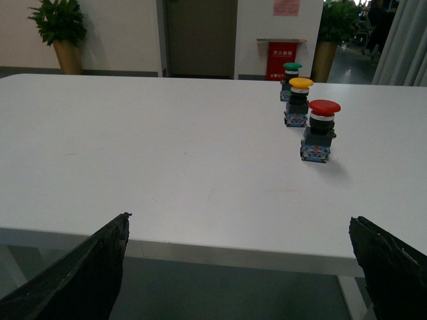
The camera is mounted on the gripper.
Where's the red-capped switch @ (320,131) relative to the claw, left or right? right
What is the Euclidean distance from the gripper fingertips to the yellow button @ (299,101)? No need to be exact. about 381 mm
What advance is still needed to bring the fingertips level with the red-capped switch @ (320,131)? No need to be exact. about 231 mm
